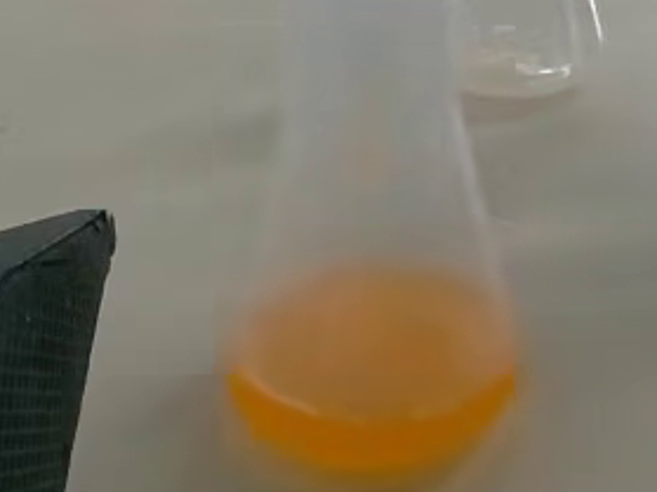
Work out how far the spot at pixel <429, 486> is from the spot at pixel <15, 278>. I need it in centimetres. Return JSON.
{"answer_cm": 18.9}
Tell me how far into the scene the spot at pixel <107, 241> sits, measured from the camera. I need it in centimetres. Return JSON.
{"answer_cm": 10.3}
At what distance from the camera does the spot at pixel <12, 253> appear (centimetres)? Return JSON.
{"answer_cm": 8.1}
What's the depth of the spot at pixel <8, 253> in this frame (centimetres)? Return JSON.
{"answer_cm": 8.1}
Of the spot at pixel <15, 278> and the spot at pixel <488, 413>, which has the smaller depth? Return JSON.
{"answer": "spot at pixel <15, 278>"}
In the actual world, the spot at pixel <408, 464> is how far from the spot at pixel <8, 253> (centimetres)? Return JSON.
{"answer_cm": 18.9}
